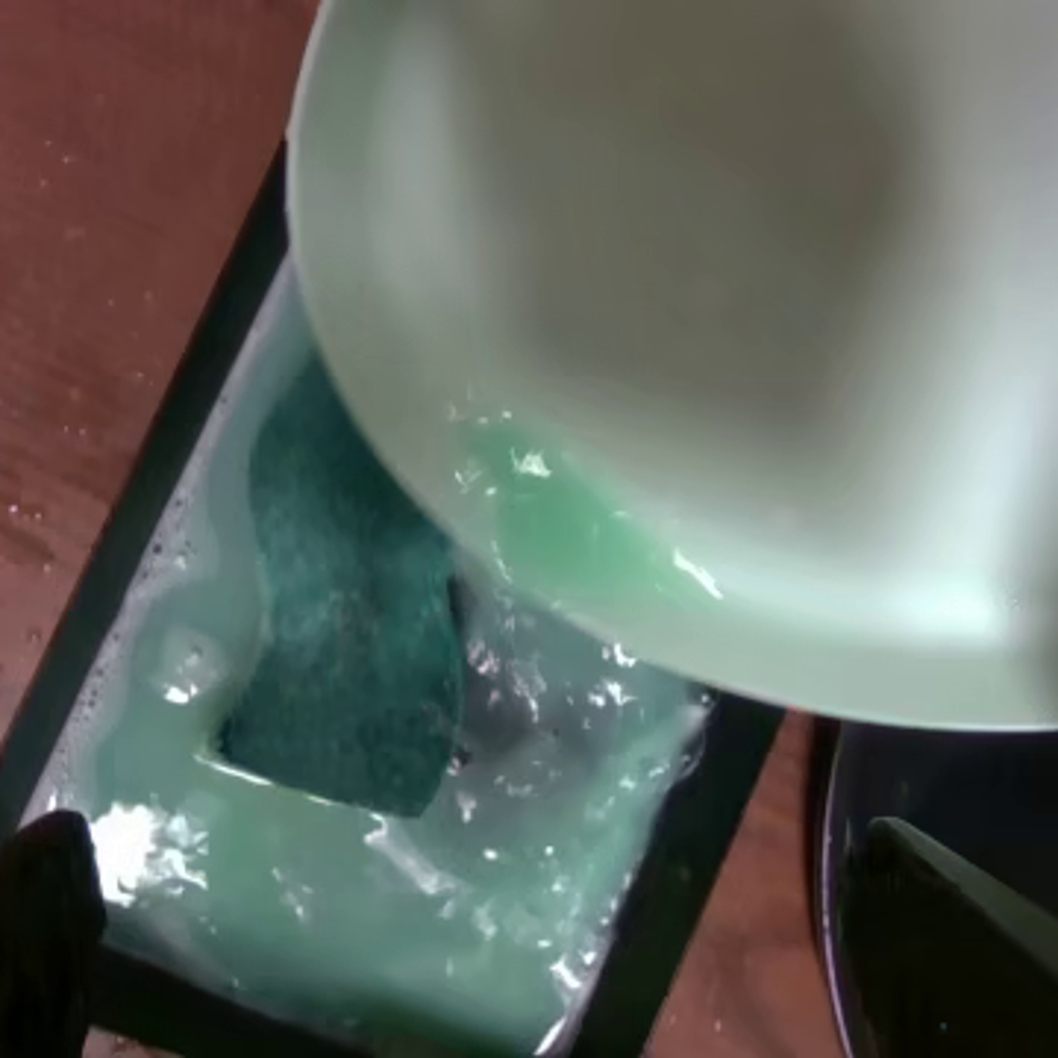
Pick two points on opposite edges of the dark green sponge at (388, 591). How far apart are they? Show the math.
Actual span ≈ 5.5 cm
Endpoints: (268, 577), (455, 600)
Span in the image = √((455 - 268)² + (600 - 577)²) = 188 px
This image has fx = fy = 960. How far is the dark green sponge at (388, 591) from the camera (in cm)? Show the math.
Depth = focal length × actual span / span in the image = 960 × 5.5 / 188 = 28.1 cm
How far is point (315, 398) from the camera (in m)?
0.278
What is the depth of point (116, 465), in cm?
27.8
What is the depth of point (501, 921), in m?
0.285
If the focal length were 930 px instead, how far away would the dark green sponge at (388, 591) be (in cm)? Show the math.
Depth = focal length × actual span / span in the image = 930 × 5.5 / 188 = 27.2 cm
